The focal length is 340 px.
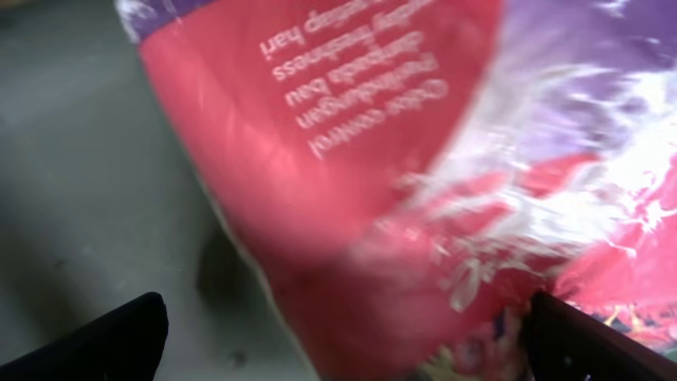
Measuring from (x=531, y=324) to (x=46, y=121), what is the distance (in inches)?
6.07

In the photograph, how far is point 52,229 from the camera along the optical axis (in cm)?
11.1

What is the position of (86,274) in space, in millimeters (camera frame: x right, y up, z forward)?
(-84, -27, 113)

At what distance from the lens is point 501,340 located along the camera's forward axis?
9.0 centimetres

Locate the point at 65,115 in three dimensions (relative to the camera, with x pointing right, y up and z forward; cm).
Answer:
(-8.9, 2.5, 11.0)

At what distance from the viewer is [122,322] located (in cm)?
7.8

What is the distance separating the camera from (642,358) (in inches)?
2.40

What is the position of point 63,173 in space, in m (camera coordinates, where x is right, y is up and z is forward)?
(-0.090, 0.006, 0.111)

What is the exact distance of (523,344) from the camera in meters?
0.088

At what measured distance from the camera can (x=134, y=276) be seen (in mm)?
115

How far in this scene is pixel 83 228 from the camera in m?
0.112

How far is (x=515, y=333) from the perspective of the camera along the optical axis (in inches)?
3.53

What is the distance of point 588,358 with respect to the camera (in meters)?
0.065

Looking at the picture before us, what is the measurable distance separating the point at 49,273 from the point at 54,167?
3.5 cm
